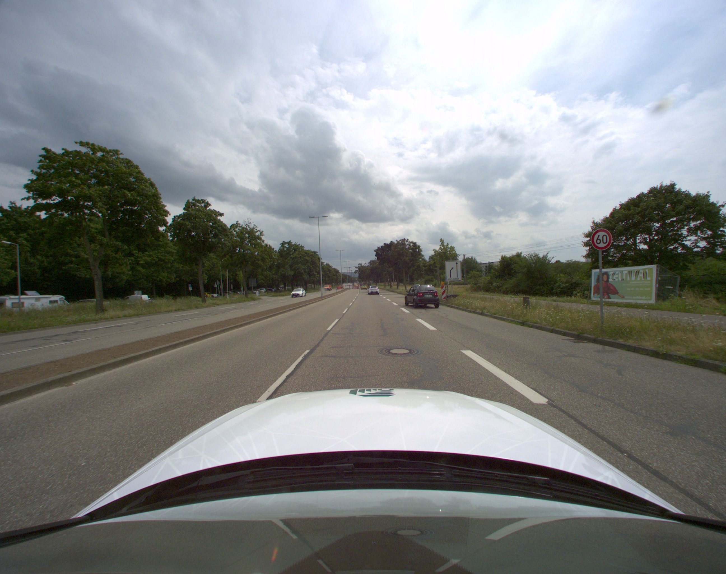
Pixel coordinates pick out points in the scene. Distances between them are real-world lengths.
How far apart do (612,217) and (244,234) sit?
47739 millimetres

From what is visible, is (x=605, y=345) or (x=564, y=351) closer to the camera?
(x=564, y=351)

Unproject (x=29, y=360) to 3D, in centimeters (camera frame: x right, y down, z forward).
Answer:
(-817, 180, 655)

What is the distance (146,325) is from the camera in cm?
1381

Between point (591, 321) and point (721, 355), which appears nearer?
point (721, 355)

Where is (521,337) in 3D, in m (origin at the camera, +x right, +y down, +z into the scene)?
(4.56, 1.51, 8.09)

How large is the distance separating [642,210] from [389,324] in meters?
33.0

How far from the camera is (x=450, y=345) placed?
7.03 m

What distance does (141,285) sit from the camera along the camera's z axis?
5275 centimetres

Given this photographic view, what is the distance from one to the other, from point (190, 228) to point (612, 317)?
33.0 meters

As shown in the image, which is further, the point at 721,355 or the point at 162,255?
the point at 162,255

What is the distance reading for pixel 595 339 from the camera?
722 centimetres

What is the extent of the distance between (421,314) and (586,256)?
30646 mm

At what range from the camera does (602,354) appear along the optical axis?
604 cm

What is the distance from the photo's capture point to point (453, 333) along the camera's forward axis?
8702mm

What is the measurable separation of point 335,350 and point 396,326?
12.8ft

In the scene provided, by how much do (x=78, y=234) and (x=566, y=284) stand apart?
46.2m

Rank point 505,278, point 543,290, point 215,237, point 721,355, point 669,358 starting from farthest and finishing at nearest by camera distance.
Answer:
1. point 505,278
2. point 543,290
3. point 215,237
4. point 669,358
5. point 721,355

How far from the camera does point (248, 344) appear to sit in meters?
7.54

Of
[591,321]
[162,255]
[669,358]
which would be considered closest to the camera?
[669,358]

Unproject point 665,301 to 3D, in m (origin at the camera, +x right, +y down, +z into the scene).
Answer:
(14.06, 0.76, 12.86)

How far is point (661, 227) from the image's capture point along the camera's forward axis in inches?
1028

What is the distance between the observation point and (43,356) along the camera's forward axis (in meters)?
7.10
